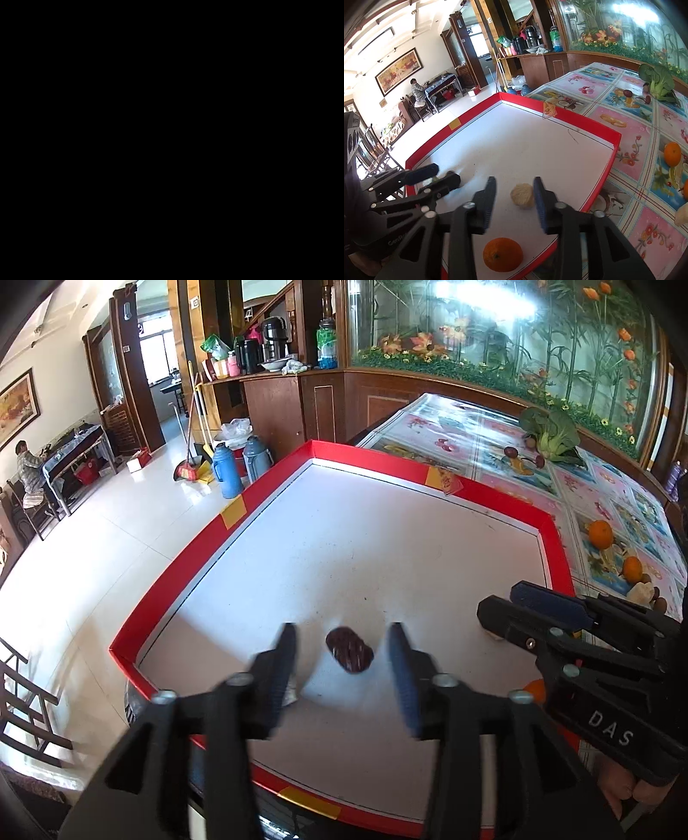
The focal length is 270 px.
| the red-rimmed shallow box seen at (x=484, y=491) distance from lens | 21.8 cm |
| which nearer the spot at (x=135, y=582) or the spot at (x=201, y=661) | The spot at (x=201, y=661) |
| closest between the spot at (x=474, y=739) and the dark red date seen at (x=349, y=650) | The spot at (x=474, y=739) |
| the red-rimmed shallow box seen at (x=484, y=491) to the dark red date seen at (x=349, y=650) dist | 19.3 cm |
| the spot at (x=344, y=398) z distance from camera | 127.7 cm |
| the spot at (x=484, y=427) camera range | 43.0 cm |
